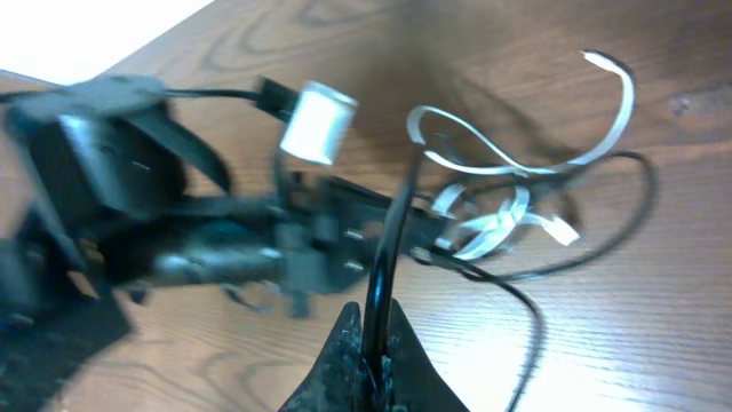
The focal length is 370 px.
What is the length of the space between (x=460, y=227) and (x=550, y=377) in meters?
0.141

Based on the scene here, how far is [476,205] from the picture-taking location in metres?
0.338

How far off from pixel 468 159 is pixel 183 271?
0.253 meters

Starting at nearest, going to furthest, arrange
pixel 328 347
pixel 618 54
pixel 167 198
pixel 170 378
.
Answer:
pixel 328 347 < pixel 167 198 < pixel 618 54 < pixel 170 378

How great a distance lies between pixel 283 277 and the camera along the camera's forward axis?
0.727 ft

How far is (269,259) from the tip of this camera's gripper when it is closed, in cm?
13.3

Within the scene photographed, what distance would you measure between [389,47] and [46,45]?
70.4 centimetres

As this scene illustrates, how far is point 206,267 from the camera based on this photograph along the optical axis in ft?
0.698

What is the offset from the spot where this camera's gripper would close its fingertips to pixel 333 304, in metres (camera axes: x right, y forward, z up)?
(-0.033, 0.322, -0.078)

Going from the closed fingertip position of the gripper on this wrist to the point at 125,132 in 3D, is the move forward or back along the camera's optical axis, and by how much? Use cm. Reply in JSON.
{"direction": "forward", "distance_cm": 7.4}

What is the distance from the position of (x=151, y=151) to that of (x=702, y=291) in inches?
13.94

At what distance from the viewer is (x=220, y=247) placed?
212 millimetres

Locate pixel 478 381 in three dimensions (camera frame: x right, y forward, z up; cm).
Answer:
(10.3, 32.8, -15.7)

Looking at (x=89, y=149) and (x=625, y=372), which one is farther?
(x=625, y=372)

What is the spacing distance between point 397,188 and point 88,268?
26.8cm

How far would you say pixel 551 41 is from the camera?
311 mm

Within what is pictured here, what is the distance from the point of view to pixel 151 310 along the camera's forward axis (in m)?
0.624

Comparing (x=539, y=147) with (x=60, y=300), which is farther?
(x=539, y=147)

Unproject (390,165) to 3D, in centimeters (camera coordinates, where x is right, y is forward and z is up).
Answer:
(2.9, 38.8, 4.1)

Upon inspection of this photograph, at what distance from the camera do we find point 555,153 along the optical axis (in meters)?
0.305

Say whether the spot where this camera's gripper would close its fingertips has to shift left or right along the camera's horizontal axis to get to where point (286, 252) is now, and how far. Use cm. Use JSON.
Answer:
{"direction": "left", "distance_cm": 4.0}

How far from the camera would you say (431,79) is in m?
0.368

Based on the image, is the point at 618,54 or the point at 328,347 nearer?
the point at 328,347

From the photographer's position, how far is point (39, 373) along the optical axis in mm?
167

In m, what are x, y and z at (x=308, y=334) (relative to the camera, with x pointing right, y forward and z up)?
(-0.064, 0.435, -0.153)

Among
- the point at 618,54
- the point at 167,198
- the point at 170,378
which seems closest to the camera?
the point at 167,198

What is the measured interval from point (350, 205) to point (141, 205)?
11.1 centimetres
